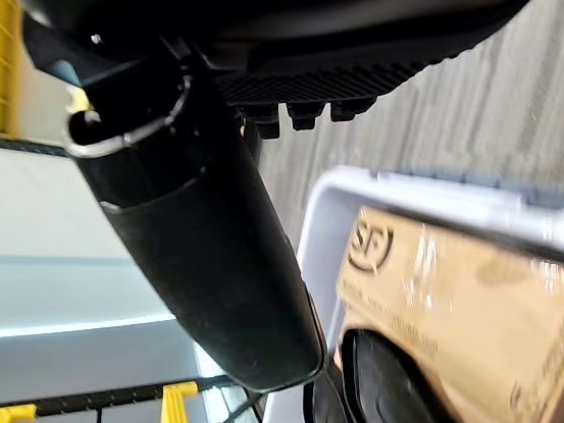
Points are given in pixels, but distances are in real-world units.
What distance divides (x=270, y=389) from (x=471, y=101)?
899mm

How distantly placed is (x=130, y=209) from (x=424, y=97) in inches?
40.23

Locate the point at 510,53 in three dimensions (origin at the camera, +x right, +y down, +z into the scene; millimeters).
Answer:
(515, -357, 712)

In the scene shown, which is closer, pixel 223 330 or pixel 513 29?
pixel 223 330

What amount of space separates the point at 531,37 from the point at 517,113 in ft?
0.528

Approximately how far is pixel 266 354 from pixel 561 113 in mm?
795

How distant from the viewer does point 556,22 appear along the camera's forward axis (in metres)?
0.631

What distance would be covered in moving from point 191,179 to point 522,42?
90.9cm

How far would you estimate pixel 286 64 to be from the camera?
61mm

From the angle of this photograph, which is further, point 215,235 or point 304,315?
point 304,315

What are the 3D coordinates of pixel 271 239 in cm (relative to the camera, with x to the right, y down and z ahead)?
(-0.3, 0.7, 7.5)

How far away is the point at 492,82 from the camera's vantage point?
0.742 meters

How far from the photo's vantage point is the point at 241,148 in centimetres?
6.7

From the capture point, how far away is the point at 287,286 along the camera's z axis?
8.2cm

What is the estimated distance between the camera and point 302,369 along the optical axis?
98mm

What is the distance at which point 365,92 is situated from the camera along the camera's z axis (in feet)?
0.251

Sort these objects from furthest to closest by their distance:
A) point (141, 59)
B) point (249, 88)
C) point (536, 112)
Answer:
1. point (536, 112)
2. point (249, 88)
3. point (141, 59)

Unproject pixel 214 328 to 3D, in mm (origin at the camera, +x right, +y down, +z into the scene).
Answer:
(-18, 31, 80)

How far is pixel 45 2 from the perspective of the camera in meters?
0.044

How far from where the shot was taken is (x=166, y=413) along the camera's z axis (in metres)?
0.825

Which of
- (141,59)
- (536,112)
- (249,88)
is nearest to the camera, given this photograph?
(141,59)

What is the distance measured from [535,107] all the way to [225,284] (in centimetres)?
82.9

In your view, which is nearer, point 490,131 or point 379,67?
point 379,67
